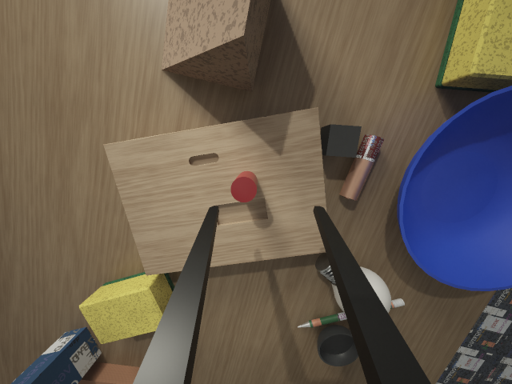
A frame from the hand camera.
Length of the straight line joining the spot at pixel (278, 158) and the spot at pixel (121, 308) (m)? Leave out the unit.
0.233
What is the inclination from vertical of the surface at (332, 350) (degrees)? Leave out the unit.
89
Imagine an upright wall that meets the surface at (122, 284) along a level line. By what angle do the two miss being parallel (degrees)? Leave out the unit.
1
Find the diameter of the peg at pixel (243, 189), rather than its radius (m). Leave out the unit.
0.020
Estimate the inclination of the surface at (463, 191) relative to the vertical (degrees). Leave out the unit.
90
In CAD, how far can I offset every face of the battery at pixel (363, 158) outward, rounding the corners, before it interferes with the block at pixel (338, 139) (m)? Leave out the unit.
0.009
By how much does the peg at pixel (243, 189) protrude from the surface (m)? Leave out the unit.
0.037
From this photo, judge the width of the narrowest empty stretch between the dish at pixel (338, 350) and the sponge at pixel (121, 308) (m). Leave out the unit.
0.185
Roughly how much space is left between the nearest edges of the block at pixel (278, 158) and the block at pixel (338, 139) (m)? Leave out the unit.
0.005
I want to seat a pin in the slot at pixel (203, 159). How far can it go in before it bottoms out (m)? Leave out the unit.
0.004
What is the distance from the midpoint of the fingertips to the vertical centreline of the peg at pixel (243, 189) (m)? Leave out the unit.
0.018
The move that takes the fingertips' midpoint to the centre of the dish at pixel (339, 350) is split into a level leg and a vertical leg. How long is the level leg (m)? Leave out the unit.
0.235
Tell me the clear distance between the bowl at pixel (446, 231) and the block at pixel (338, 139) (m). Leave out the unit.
0.042
